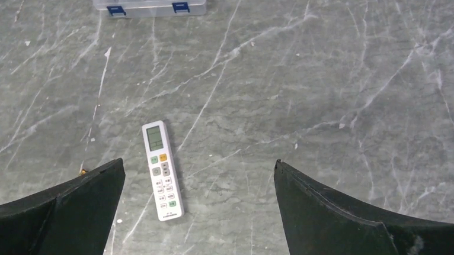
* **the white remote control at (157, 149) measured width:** 3.8 cm
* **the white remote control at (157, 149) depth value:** 39.2 cm
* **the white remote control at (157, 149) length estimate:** 14.8 cm
